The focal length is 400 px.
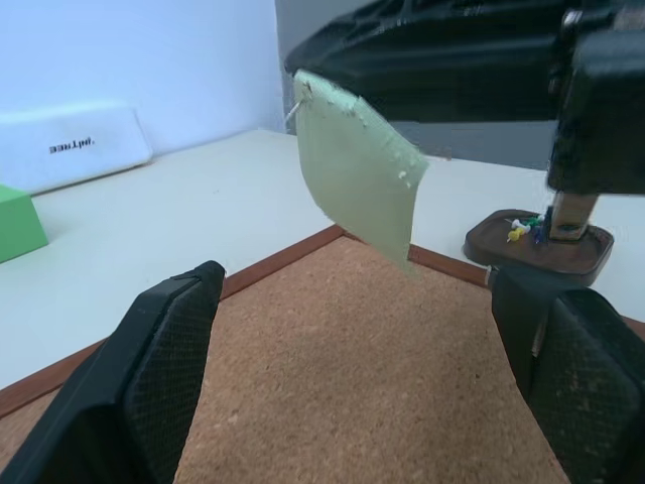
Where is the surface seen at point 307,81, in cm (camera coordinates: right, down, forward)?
(-0.3, -3.9, 9.5)

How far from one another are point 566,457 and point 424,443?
0.094 m

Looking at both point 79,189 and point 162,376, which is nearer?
point 162,376

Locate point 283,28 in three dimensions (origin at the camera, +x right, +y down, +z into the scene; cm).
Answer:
(-7.4, -41.0, 75.0)

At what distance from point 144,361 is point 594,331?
0.232 ft

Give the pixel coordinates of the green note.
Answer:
(359, 166)

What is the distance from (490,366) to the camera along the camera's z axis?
188mm

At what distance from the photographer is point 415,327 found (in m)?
0.217

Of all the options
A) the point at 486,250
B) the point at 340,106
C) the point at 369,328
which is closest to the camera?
the point at 340,106

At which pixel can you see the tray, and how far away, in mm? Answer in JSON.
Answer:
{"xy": [538, 248], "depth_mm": 284}

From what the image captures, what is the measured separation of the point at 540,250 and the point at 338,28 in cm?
24.2

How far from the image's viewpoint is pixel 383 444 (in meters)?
0.155

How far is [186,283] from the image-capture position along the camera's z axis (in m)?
0.082

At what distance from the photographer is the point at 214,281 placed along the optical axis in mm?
97

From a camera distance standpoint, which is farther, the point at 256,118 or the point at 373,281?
the point at 256,118

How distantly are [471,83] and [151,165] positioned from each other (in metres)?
0.592

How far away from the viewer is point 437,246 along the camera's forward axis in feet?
1.046

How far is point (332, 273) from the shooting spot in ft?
0.894

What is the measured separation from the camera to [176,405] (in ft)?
0.232
